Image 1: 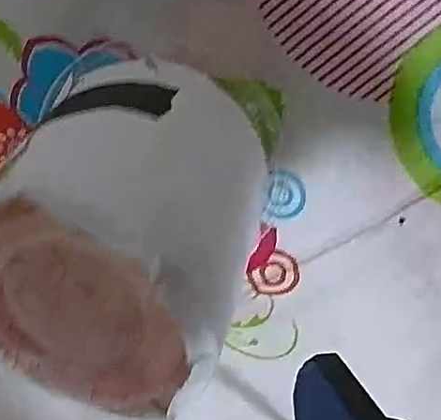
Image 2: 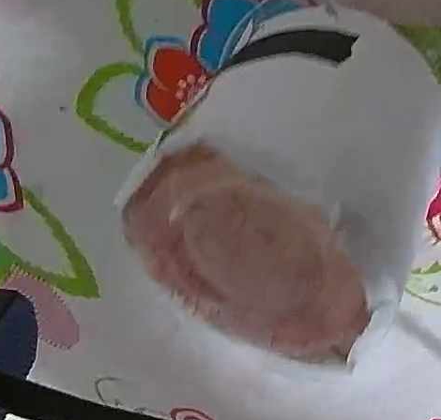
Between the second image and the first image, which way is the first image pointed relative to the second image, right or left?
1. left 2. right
2
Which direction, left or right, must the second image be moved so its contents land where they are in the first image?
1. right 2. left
2
